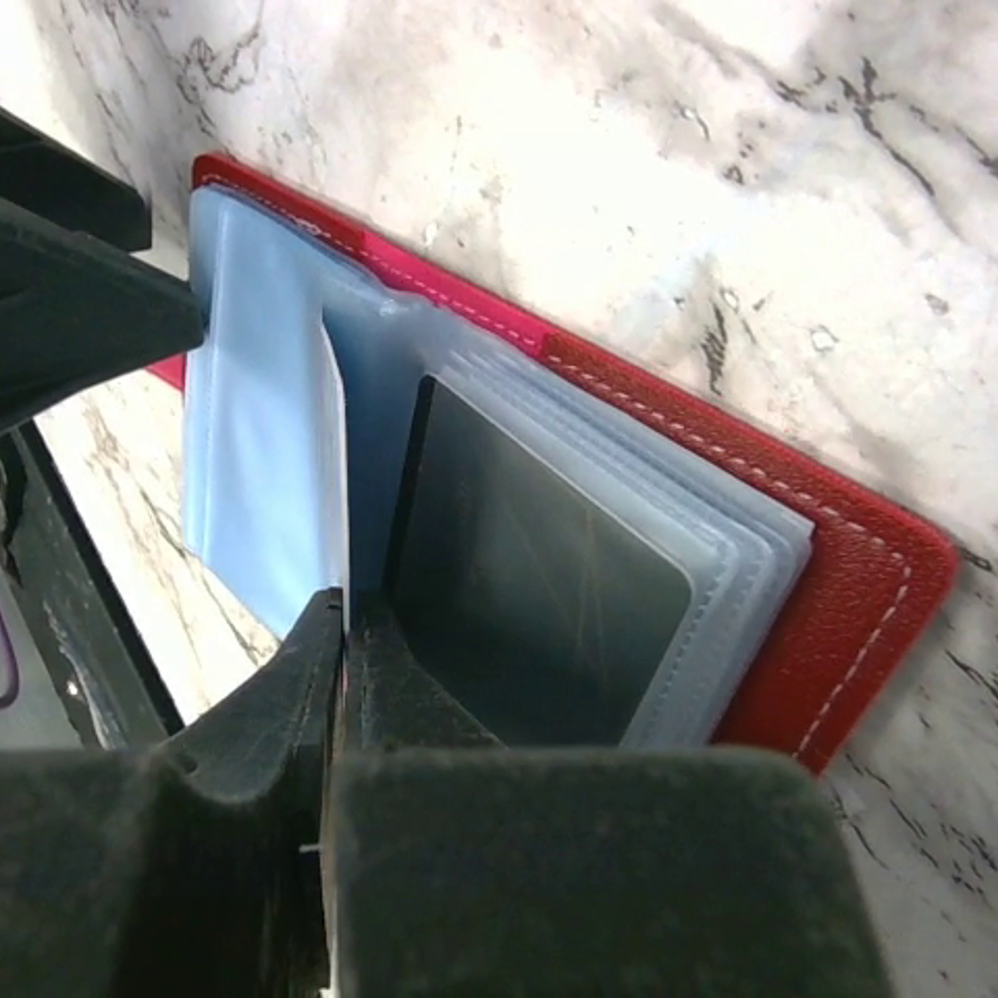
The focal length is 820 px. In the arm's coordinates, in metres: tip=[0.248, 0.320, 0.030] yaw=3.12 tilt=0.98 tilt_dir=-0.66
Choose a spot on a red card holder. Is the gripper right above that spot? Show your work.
Red card holder: pixel (880, 570)
Where the gripper would land: (423, 586)
Gap right in the picture ~ 0.079 m
Gap up in the picture ~ 0.032 m
Picture right, in the arm's axes = (cos(yaw), sin(yaw)) = (cos(3.12), sin(3.12)) = (-1.000, 0.022)
Picture up, in the arm's axes = (-sin(yaw), cos(yaw)) = (-0.022, -1.000)
Move = gap right * picture right + gap up * picture up = 0.079 * (-1.000, 0.022) + 0.032 * (-0.022, -1.000) = (-0.080, -0.030) m
New position = tip + move = (0.248, 0.320) + (-0.080, -0.030) = (0.168, 0.290) m
Length of the move = sqrt((-0.080)**2 + (-0.030)**2) = 0.085 m
Lined up (within 0.02 m)? 0.085 >= 0.02, so no
